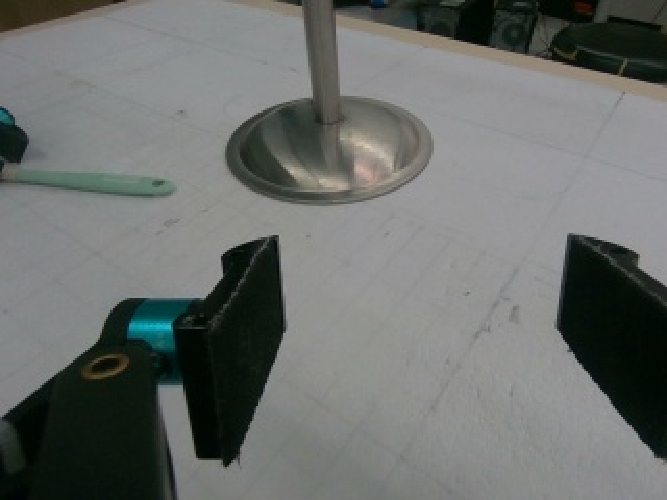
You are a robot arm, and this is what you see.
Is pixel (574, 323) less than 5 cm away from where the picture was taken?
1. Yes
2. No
2. No
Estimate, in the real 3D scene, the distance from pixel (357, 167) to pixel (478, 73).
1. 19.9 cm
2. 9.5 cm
1. 19.9 cm
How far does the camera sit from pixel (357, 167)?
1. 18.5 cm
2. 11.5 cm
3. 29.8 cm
3. 29.8 cm
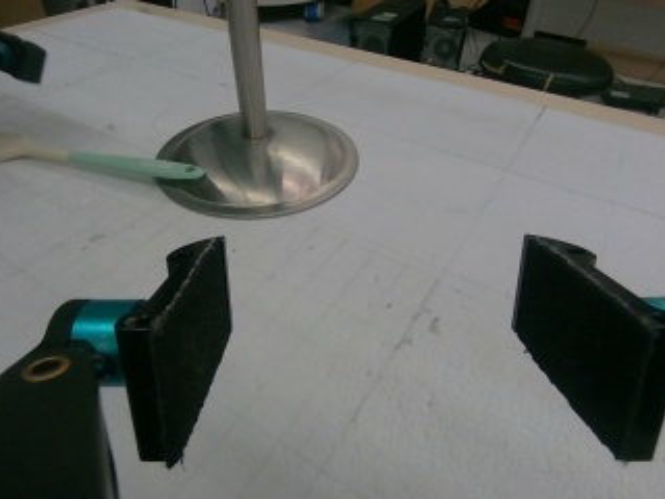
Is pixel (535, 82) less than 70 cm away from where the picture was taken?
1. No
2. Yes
1. No
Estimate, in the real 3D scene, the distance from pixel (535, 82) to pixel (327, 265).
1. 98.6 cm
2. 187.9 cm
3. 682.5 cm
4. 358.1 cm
1. 98.6 cm
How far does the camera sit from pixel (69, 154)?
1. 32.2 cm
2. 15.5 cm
1. 32.2 cm
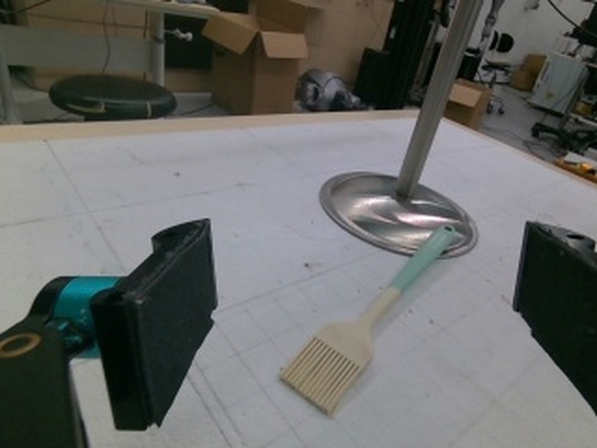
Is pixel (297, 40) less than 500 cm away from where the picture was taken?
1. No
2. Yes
2. Yes
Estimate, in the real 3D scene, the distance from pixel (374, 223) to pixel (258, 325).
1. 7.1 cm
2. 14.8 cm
2. 14.8 cm
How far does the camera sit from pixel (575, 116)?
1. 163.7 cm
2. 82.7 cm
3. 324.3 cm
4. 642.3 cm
3. 324.3 cm
